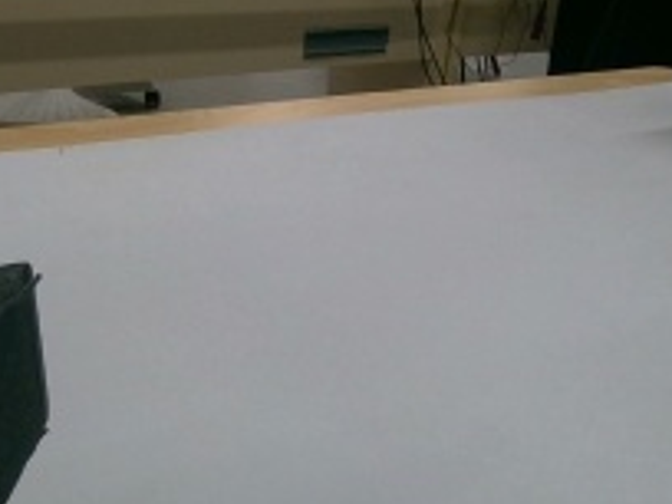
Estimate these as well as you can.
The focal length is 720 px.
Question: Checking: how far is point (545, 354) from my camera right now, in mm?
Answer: About 266 mm

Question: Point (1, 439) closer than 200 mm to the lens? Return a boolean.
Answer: True

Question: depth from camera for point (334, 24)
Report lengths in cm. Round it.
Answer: About 158 cm

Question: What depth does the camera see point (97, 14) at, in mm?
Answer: About 1347 mm

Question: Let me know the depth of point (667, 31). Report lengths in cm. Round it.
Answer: About 133 cm

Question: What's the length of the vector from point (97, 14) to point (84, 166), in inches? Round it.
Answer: About 43 in

